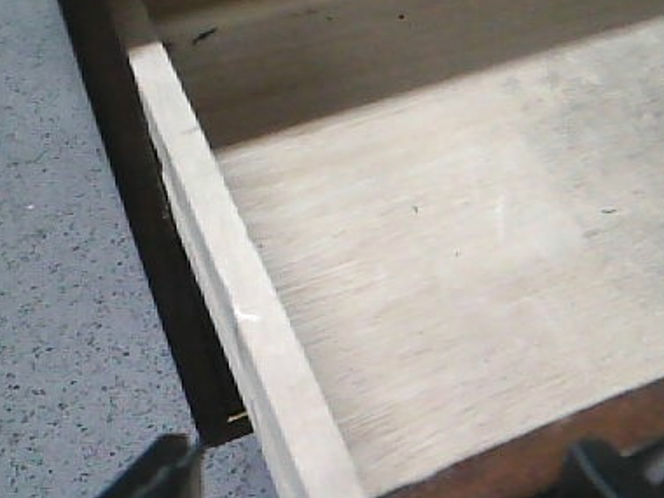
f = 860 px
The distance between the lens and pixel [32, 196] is 0.455m.
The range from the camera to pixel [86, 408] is 0.361m.
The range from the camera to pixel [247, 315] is 0.170m.
